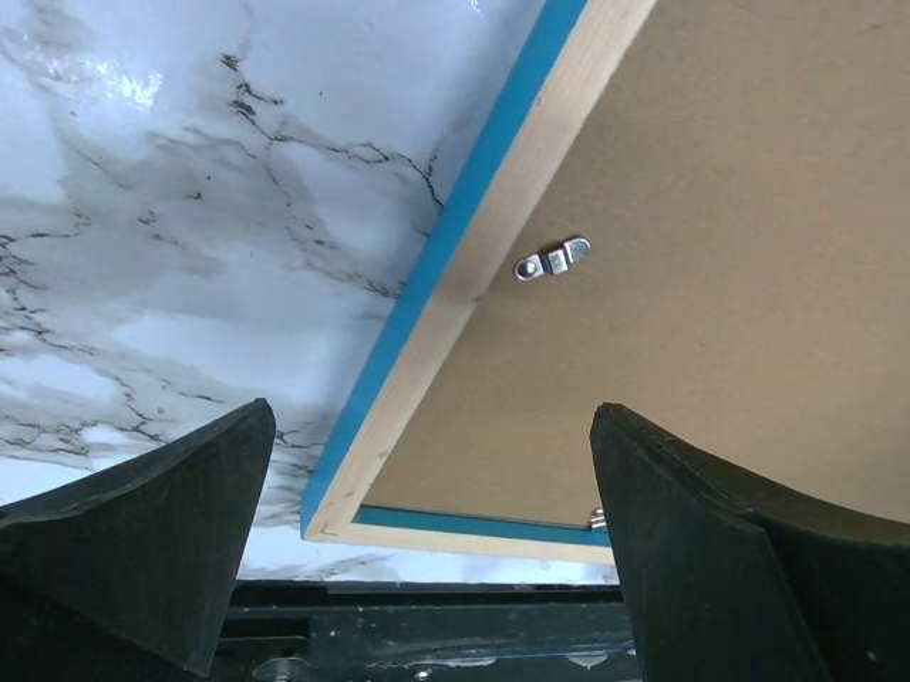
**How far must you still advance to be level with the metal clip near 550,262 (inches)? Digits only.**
1.8

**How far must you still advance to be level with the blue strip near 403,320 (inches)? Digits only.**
1.3

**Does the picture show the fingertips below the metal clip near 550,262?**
yes

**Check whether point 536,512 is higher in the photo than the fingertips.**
no

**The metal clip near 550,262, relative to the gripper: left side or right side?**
right

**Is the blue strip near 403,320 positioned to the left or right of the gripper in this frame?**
left

